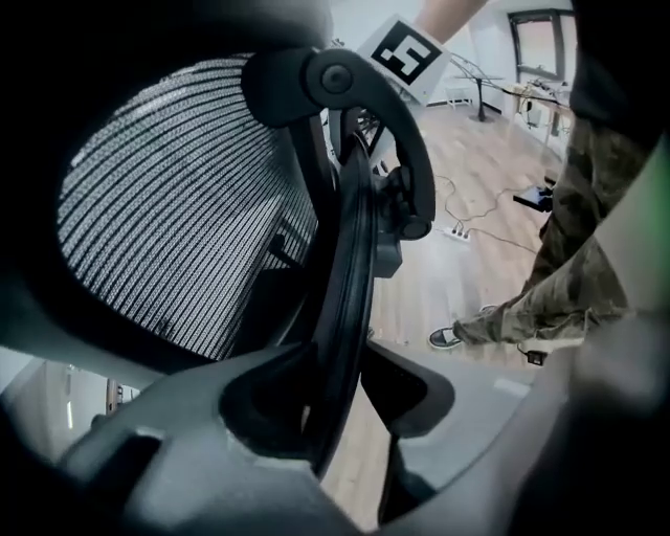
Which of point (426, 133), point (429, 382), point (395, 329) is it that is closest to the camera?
point (429, 382)

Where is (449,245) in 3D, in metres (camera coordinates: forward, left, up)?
(0.894, -0.745, 0.144)

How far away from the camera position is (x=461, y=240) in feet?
2.842

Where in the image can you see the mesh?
(188, 199)

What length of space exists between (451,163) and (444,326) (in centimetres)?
154.7

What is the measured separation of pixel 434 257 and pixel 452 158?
1254mm

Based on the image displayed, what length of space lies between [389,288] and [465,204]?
89.2 centimetres

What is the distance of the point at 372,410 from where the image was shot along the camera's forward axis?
65.1 cm

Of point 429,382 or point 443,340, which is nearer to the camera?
point 429,382

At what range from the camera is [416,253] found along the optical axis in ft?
3.223

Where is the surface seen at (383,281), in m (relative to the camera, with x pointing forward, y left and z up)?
(0.999, -0.315, -0.088)

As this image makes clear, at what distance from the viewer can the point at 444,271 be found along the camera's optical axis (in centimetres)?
84.4

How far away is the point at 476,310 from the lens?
0.664 m

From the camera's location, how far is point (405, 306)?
86.6cm

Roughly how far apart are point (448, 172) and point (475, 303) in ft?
4.046

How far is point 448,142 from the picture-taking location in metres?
1.360

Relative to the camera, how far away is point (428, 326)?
0.757 meters

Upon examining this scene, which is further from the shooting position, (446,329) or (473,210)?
(473,210)
